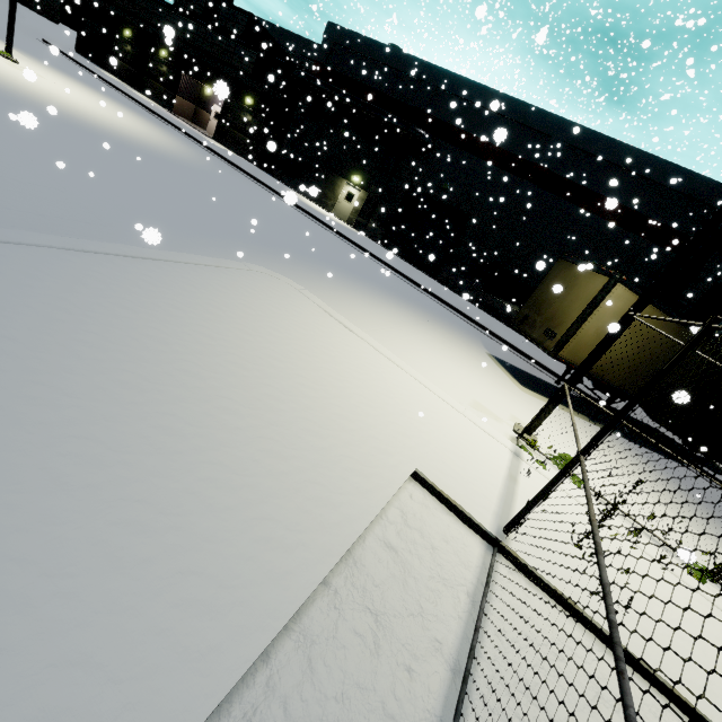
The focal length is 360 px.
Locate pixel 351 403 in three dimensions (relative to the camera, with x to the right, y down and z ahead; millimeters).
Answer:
(-130, 574, 4902)

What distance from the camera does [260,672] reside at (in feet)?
6.87

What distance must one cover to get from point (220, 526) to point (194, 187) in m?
13.3

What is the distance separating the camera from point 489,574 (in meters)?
3.64

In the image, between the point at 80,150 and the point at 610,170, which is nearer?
the point at 80,150

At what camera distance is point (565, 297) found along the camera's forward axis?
36.7 feet

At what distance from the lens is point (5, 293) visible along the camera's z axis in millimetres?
3430

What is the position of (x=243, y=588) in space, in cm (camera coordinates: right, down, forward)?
(-75, 144, 229)

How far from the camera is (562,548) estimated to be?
14.7ft

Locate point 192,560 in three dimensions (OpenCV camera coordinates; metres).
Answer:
(-1.07, 1.26, 2.29)

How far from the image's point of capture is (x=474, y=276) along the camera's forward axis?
23.4 m

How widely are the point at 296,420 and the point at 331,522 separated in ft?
4.12

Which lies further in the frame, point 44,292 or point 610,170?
point 610,170

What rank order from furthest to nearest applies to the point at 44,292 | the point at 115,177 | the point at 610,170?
the point at 610,170, the point at 115,177, the point at 44,292

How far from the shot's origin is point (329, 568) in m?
2.71

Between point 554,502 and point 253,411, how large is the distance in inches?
183

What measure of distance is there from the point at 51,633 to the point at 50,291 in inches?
133

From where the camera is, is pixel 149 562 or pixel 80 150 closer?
pixel 149 562

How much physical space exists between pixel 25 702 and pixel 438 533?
3241 mm

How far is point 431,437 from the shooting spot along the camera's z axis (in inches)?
206

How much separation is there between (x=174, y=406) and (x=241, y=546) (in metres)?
1.46

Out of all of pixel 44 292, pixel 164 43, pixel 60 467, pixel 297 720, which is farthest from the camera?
pixel 164 43

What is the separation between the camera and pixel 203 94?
34188 millimetres
